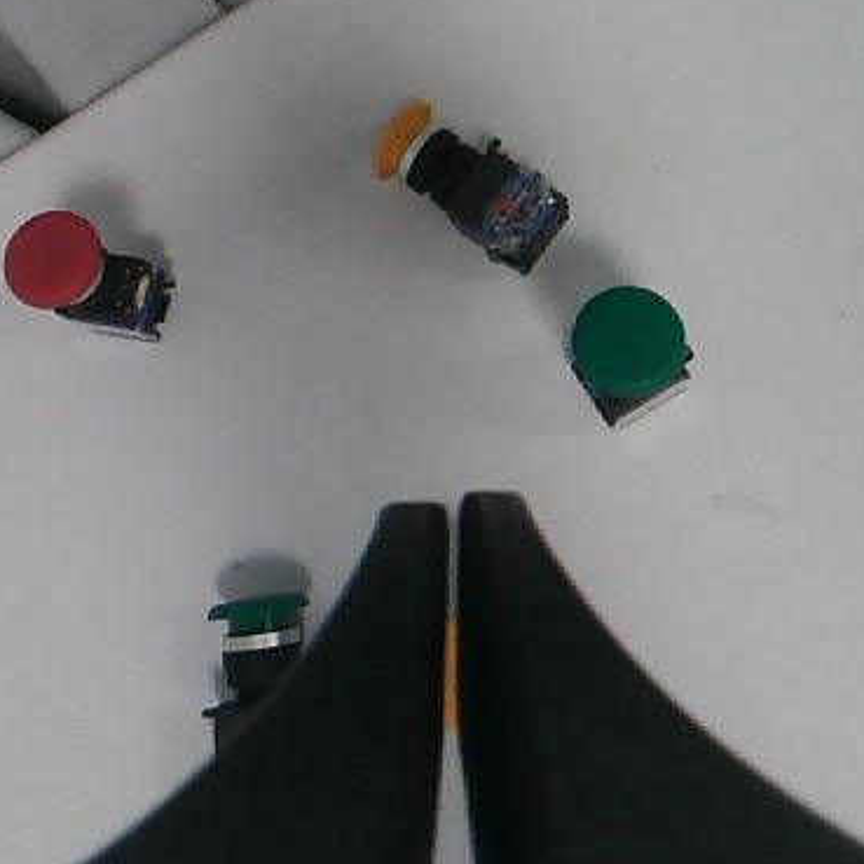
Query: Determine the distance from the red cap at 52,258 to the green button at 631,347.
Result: approx. 218 mm
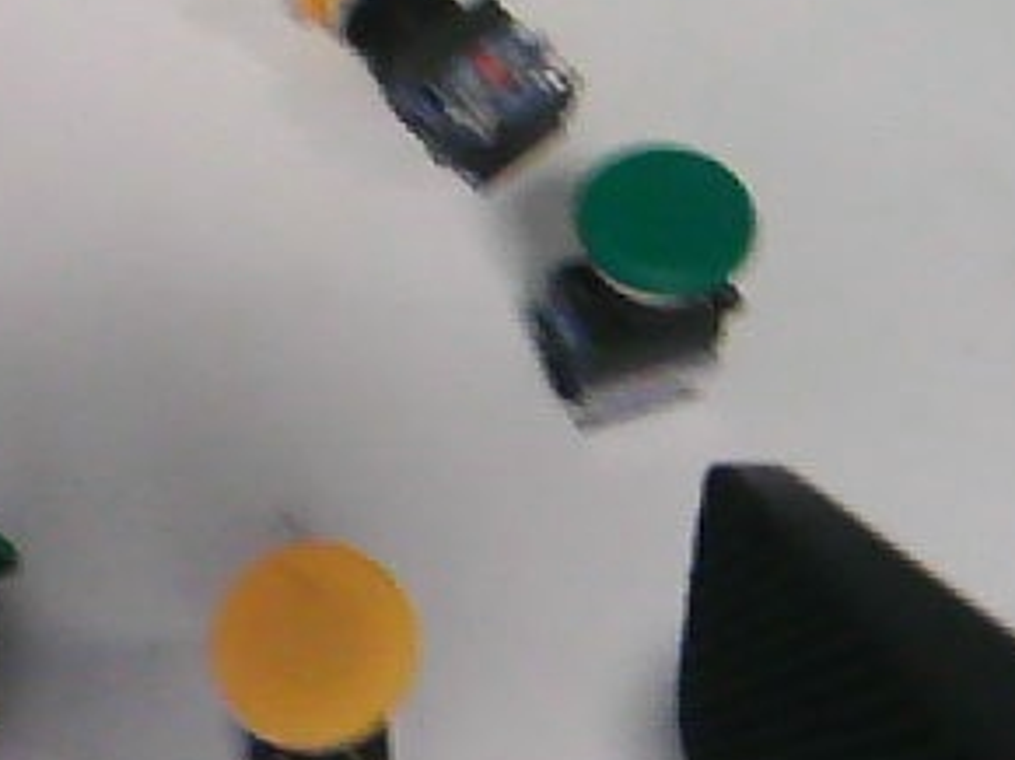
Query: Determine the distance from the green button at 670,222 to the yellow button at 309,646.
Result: approx. 120 mm
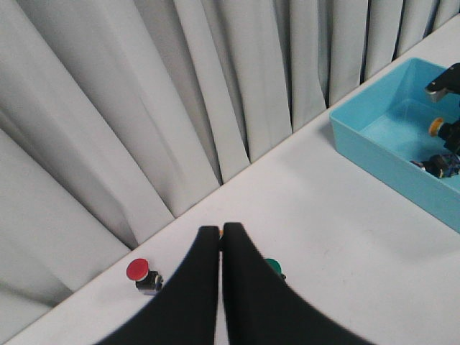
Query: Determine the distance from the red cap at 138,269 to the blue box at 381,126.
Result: approx. 557 mm
